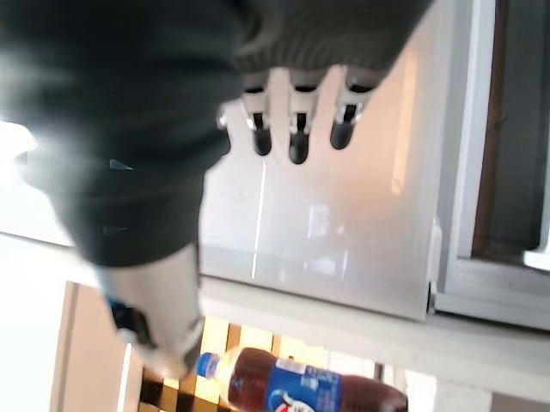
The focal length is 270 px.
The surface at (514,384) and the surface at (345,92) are 28.4 centimetres apart.
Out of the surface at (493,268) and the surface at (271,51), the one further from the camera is the surface at (493,268).
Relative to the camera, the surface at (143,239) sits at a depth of 6.7 centimetres.
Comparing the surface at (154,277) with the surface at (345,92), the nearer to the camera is the surface at (154,277).
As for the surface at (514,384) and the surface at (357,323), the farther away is the surface at (357,323).
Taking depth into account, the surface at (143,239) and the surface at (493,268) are 43.9 centimetres apart.
